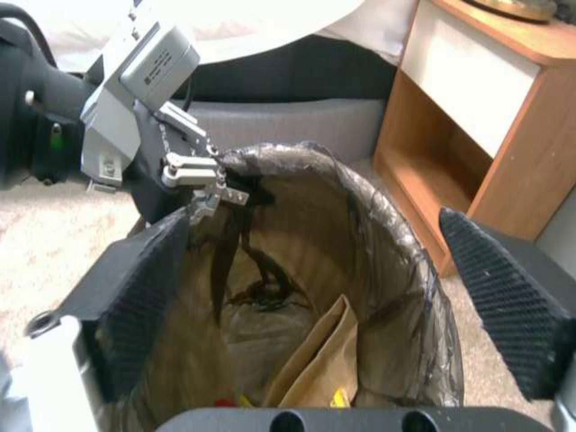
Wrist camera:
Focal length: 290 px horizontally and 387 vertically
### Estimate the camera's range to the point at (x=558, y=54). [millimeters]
Close to 509 mm.

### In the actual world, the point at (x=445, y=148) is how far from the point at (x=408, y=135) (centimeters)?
Close to 15.9 cm.

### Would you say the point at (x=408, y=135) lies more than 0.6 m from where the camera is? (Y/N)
Y

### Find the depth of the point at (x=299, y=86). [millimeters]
839 mm, roughly.

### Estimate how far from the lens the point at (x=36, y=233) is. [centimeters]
Approximately 70.6 cm.

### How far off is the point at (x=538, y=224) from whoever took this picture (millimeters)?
794 mm from the camera.

